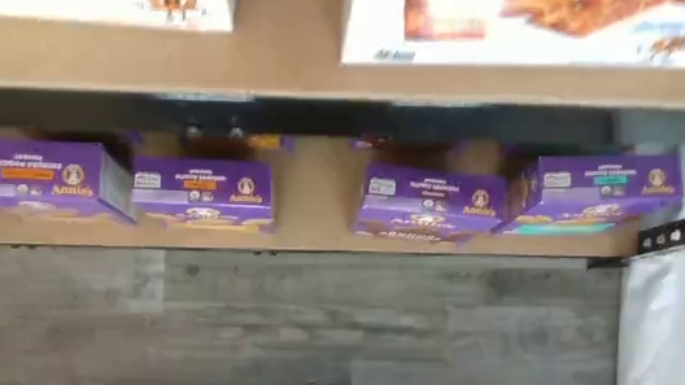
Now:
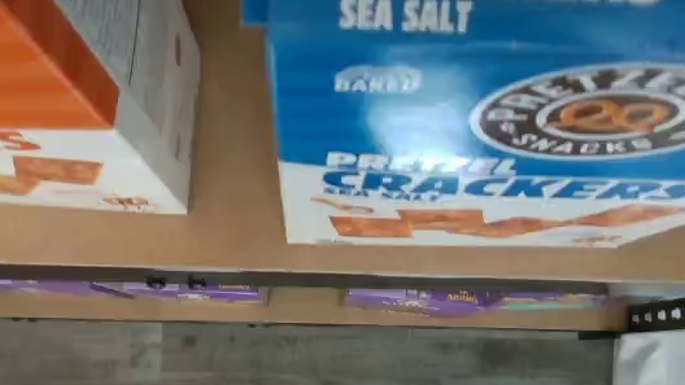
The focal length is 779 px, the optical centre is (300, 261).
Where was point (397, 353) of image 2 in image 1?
[404, 282]
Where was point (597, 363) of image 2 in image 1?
[605, 292]
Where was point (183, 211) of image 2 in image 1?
[228, 27]
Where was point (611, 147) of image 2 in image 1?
out of view
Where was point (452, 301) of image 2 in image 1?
[468, 214]
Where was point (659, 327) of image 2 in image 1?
[672, 247]
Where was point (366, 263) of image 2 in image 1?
[426, 84]
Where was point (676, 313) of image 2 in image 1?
out of view
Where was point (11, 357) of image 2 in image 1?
[9, 286]
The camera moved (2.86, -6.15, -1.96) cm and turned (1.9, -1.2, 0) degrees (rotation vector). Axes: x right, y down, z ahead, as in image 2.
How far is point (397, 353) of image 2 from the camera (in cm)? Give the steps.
Match in image 1: (404, 282)
Lens distortion: small
Corrected for the turn = (404, 282) rotated by (-1.9, 1.2, 0) degrees = (421, 308)
Parallax in y = 308 - 353 = -45 px
Pixels from centre = 308 - 261 = 47 px
Depth = (focal length * move down - pixels from centre * move ahead) / parallax = (779 * (-6.15) - 47 * (-1.96)) / (-45) = (-4790.85 - (-92.12)) / (-45) = -4698.73 / (-45) = 104.4 cm
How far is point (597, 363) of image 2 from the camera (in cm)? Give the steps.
Match in image 1: (605, 292)
Lens distortion: small
Corrected for the turn = (605, 292) rotated by (-1.9, 1.2, 0) degrees = (625, 318)
Parallax in y = 318 - 363 = -45 px
Pixels from centre = 318 - 261 = 57 px
Depth = (focal length * move down - pixels from centre * move ahead) / parallax = (779 * (-6.15) - 57 * (-1.96)) / (-45) = (-4790.85 - (-111.72)) / (-45) = -4679.13 / (-45) = 104.0 cm
